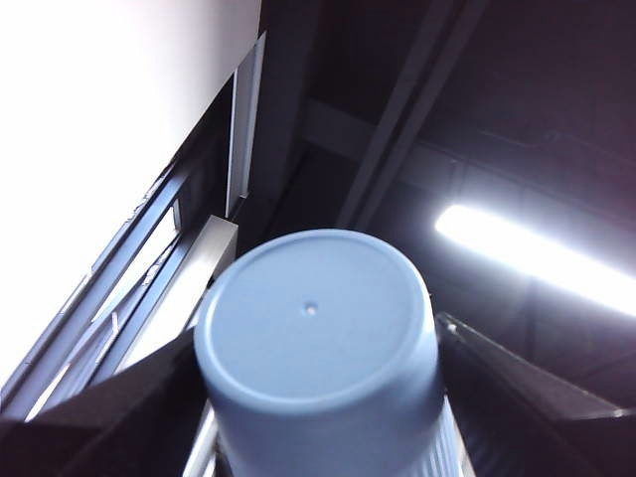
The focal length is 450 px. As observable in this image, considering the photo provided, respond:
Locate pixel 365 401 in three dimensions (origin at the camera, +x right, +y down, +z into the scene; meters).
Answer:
(0.008, 0.032, 0.088)

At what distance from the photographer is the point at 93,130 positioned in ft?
3.916

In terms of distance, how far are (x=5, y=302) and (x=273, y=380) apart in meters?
1.360

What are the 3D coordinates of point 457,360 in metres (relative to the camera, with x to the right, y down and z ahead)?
(0.033, 0.030, 0.114)

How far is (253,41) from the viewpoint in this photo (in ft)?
6.710

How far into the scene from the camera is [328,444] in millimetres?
90

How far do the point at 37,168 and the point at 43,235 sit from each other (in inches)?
8.63

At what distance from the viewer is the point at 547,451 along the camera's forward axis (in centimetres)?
8.0

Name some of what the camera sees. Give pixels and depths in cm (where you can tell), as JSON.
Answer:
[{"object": "ceiling light strip", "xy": [537, 253]}, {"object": "blue cup", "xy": [318, 339], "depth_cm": 9.8}]

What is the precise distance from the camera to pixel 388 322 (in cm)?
9.8

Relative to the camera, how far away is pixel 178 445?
0.106m

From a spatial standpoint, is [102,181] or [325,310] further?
[102,181]

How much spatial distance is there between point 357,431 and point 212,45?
1765 mm

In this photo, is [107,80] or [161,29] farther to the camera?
[161,29]

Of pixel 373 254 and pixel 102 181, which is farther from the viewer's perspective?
pixel 102 181

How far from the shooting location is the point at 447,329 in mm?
120

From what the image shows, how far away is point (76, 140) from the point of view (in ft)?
3.751

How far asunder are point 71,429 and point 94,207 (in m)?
1.458
